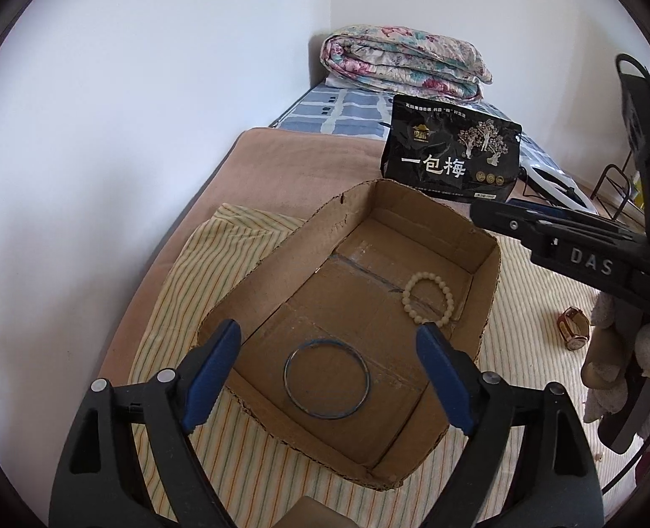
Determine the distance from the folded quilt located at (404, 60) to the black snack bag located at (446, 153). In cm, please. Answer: 79.3
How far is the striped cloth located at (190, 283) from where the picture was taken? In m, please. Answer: 0.254
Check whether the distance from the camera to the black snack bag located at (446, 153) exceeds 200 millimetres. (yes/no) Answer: Yes
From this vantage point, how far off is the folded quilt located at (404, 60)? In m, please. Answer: 0.770
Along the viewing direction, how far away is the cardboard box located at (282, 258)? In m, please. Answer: 0.216
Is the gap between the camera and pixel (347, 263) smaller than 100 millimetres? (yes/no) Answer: No
